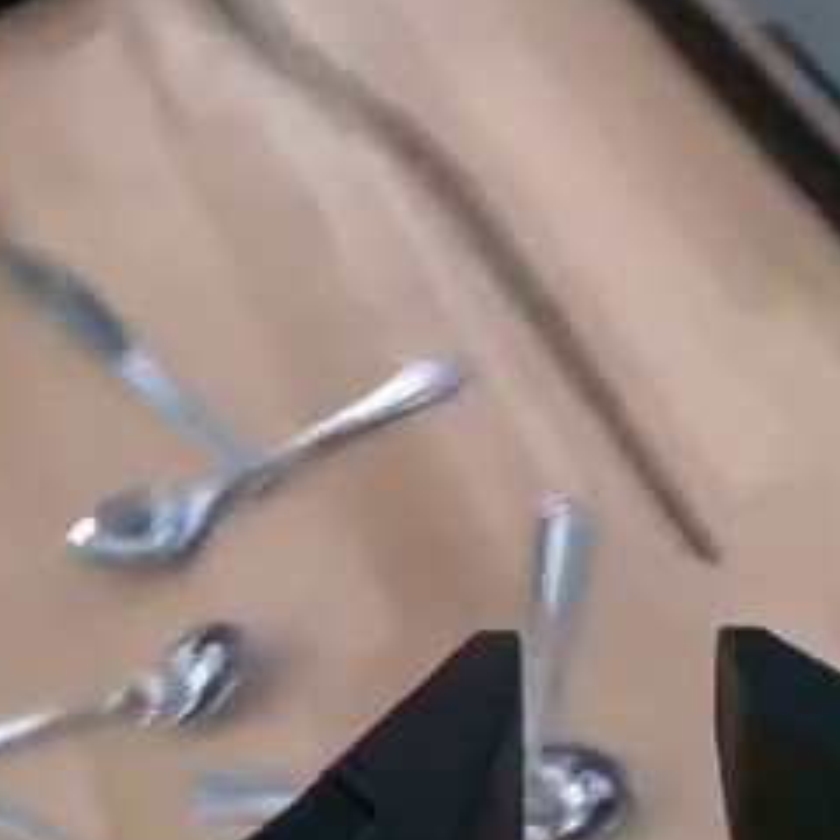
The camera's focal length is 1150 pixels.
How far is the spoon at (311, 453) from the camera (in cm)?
49.3
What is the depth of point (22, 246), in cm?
59.6
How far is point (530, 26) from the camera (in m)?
0.587
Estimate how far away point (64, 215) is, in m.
0.599
